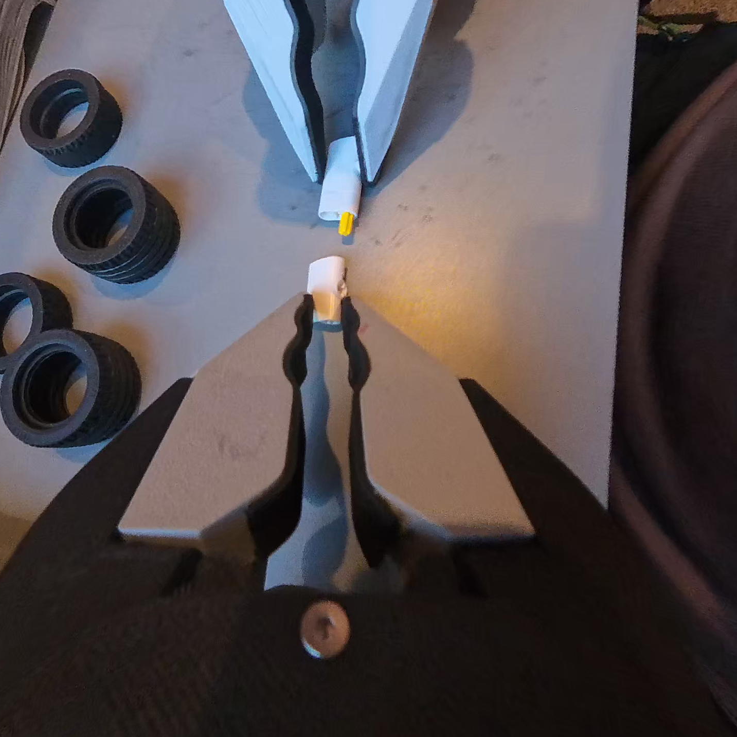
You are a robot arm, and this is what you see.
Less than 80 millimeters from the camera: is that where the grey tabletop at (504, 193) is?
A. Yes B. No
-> B.
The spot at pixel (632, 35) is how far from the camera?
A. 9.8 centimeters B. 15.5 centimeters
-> B.
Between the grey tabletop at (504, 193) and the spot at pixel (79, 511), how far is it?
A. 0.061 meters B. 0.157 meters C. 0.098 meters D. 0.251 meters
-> B.
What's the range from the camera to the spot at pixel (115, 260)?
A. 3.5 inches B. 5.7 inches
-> B.
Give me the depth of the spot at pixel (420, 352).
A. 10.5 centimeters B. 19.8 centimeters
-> A.
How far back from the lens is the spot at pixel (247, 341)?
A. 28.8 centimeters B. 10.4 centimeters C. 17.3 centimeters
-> B.
